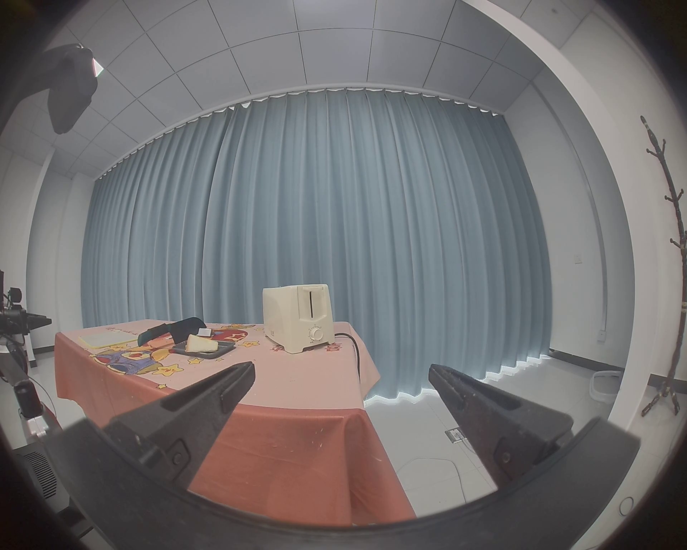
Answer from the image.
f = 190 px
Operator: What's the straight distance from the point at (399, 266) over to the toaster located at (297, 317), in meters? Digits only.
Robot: 1.04
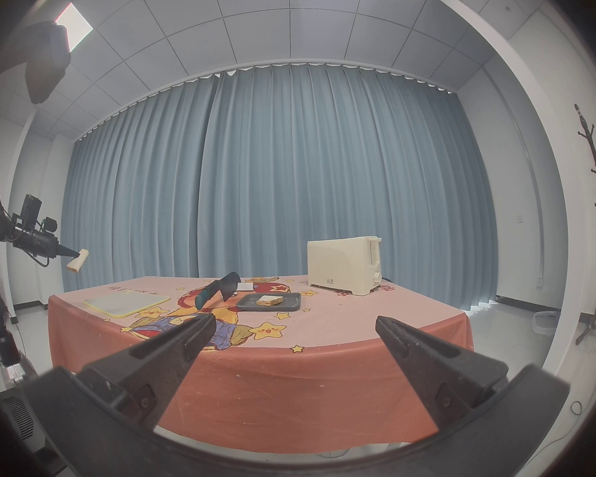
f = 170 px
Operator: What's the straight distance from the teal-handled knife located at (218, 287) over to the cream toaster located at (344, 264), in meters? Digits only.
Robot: 0.35
